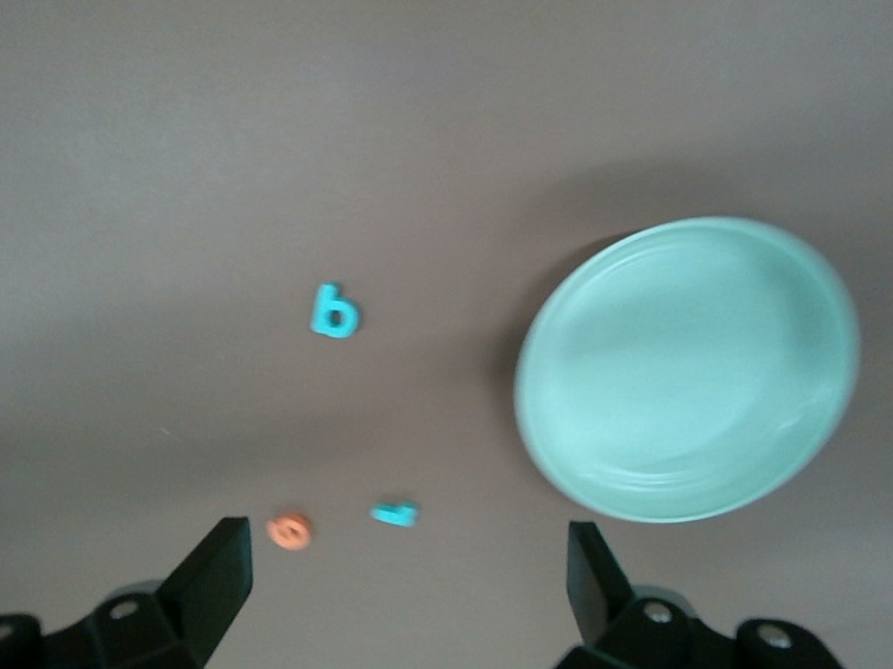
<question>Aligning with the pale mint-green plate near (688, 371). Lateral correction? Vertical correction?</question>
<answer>right: 0.165 m / up: 0.016 m</answer>
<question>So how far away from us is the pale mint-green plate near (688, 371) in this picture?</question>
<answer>0.344 m</answer>
